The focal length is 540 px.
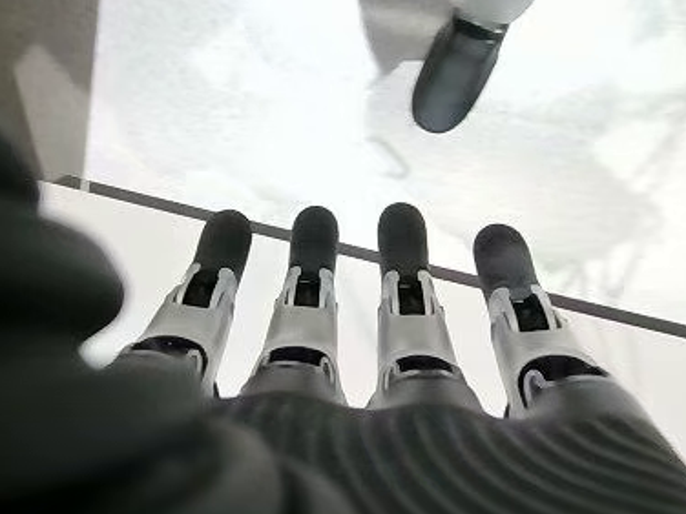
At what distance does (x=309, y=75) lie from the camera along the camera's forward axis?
0.585 meters

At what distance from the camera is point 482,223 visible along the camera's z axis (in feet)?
2.004

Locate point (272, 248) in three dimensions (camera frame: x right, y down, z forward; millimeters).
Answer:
(-66, -8, 506)

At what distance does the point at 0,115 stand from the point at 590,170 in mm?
678

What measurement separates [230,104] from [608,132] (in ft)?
1.318

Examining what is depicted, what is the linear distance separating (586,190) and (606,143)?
52mm

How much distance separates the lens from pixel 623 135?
22.32 inches

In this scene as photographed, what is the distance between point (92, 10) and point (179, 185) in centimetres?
21.5

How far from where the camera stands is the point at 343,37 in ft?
1.866

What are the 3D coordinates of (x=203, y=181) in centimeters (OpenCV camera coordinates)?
(-16.6, -9.1, 63.4)

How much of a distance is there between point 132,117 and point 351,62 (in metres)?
0.265

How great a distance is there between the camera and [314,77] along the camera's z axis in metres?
0.584

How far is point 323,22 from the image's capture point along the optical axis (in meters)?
0.567

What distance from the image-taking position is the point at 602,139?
57.0cm

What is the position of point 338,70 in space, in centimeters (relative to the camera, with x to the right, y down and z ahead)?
(-0.5, -20.2, 57.9)

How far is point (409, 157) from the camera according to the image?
1.962 ft

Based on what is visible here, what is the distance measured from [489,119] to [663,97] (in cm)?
16.5

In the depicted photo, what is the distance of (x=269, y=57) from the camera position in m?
0.584
